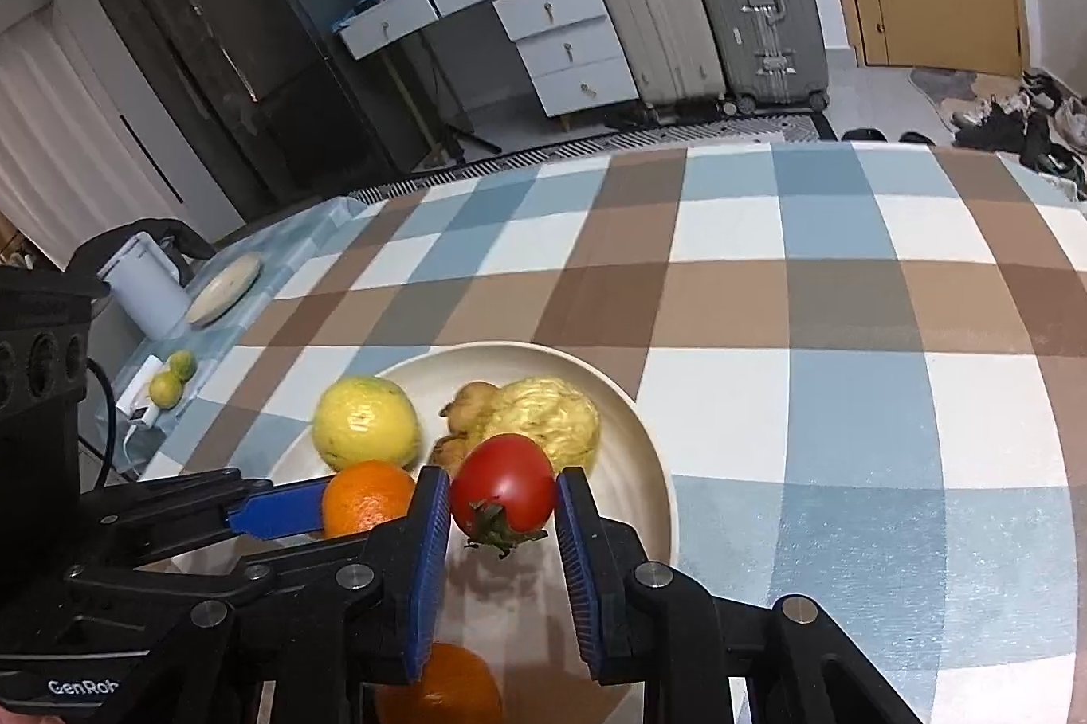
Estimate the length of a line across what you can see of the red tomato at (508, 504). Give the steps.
True size ≈ 2.8 cm
Opposite edges: (478, 444), (526, 540)
Apparent size = sqrt((526 - 478)^2 + (540 - 444)^2) = 107 px
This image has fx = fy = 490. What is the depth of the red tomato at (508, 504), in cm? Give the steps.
Depth = focal length * true size / apparent size = 490 * 2.8 / 107 = 12.8 cm
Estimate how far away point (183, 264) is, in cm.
144.0
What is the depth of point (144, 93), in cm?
205.8
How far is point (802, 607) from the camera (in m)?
0.07
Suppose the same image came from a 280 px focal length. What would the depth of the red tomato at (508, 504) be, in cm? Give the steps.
Depth = focal length * true size / apparent size = 280 * 2.8 / 107 = 7.3 cm
